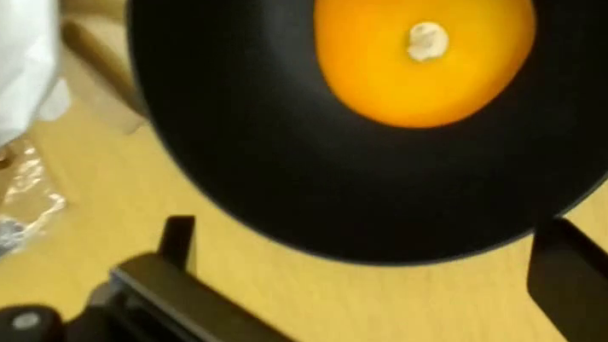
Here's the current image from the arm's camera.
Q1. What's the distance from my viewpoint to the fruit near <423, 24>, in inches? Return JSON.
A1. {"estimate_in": 8.1}

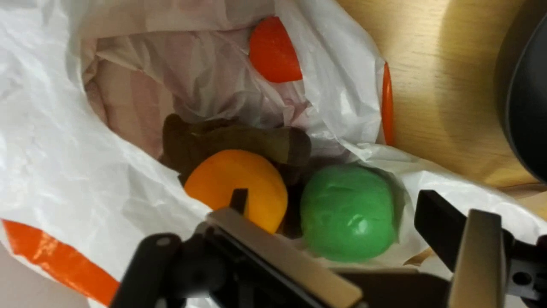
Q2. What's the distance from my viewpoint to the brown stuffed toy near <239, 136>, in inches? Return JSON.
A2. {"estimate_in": 9.5}

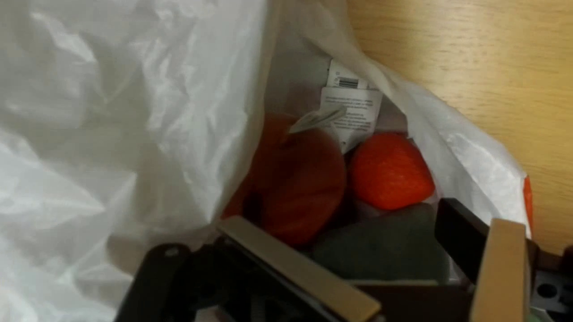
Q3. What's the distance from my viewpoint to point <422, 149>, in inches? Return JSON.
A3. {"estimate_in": 6.8}

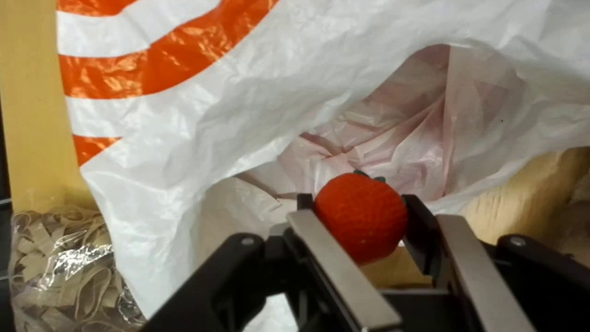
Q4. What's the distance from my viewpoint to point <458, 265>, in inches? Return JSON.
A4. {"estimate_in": 3.9}

